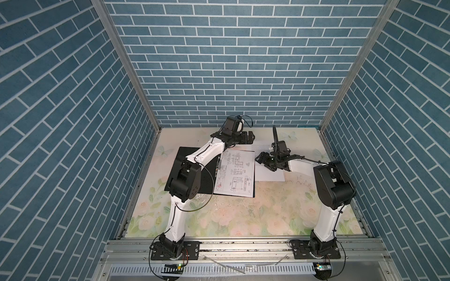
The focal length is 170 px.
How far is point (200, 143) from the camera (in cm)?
114.7
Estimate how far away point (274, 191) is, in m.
0.94
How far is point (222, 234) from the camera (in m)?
0.80
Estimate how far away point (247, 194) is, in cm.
92.7
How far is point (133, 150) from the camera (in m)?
0.98
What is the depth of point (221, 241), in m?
0.78
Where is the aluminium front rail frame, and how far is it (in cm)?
(368, 260), 76.7 cm
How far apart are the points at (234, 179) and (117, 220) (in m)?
0.61
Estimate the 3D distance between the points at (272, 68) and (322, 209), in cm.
73.2
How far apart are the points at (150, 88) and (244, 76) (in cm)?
56.6
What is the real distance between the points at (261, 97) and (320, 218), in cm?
73.9
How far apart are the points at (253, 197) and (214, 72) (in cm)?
71.5
